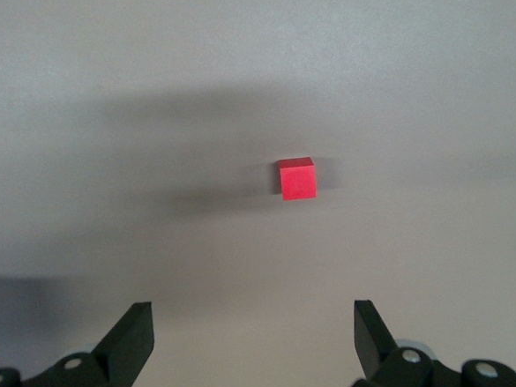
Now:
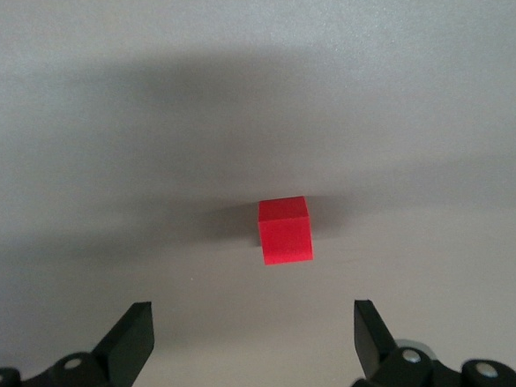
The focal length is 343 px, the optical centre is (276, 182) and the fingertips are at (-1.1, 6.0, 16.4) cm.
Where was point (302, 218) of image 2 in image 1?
[309, 166]
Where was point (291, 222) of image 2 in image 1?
[302, 169]
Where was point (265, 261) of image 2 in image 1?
[283, 197]
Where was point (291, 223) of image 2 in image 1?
[301, 170]
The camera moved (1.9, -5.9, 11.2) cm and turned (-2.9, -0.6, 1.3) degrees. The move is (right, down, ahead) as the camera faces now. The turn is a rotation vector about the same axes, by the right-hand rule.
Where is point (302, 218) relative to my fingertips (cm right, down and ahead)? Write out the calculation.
In image 1: (309, 166)
Lens distortion: small
With the camera's turn undone = (309, 166) rotated by (2.9, 0.6, -1.3) degrees = (312, 148)
Parallax in y = 148 - 218 = -70 px
Pixels from centre = 148 - 182 = -34 px
Depth = (focal length * move down - pixels from centre * move ahead) / parallax = (343 * (-5.9) - (-34) * 11.2) / (-70) = (-2023.7 - (-380.8)) / (-70) = -1642.9 / (-70) = 23.5 cm
Right of the camera = (x - centre x) * depth / focal length = (302 - 276) * 23.5 / 343 = 1.8 cm
Down from the camera = (y - centre y) * depth / focal length = (218 - 182) * 23.5 / 343 = 2.5 cm
From the fingertips = (right, down, depth) - fingertips = (1.8, 2.5, 23.5) - (-1.1, 6.0, 16.4) = (2.9, -3.5, 7.1) cm
Is that point where the fingertips would close? no
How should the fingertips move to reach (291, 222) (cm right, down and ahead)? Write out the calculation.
In image 1: (302, 169)
Lens distortion: small
With the camera's turn undone = (302, 169) rotated by (2.9, 0.6, -1.3) degrees = (305, 151)
Parallax in y = 151 - 222 = -71 px
Pixels from centre = 151 - 182 = -31 px
Depth = (focal length * move down - pixels from centre * move ahead) / parallax = (343 * (-5.9) - (-31) * 11.2) / (-71) = (-2023.7 - (-347.2)) / (-71) = -1676.5 / (-71) = 23.6 cm
Right of the camera = (x - centre x) * depth / focal length = (291 - 276) * 23.6 / 343 = 1.0 cm
Down from the camera = (y - centre y) * depth / focal length = (222 - 182) * 23.6 / 343 = 2.8 cm
From the fingertips = (right, down, depth) - fingertips = (1.0, 2.8, 23.6) - (-1.1, 6.0, 16.4) = (2.1, -3.2, 7.2) cm
Is that point where the fingertips would close? no
